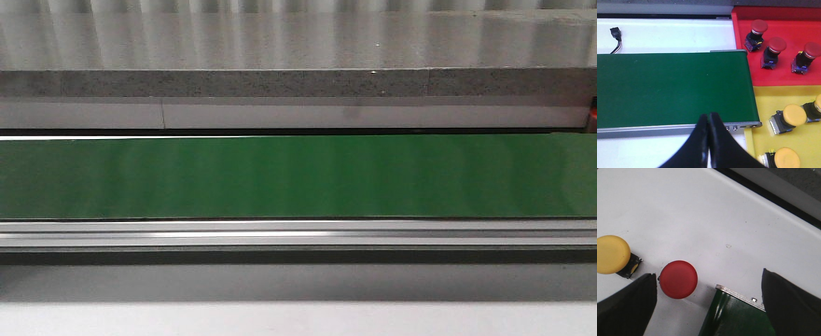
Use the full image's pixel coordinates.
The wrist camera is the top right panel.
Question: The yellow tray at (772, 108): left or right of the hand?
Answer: right

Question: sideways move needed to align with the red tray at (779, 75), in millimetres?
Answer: 166 millimetres right

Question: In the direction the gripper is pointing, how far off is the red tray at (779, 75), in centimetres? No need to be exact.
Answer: ~30 centimetres

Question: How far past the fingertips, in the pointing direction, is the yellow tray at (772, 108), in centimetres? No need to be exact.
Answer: ~23 centimetres

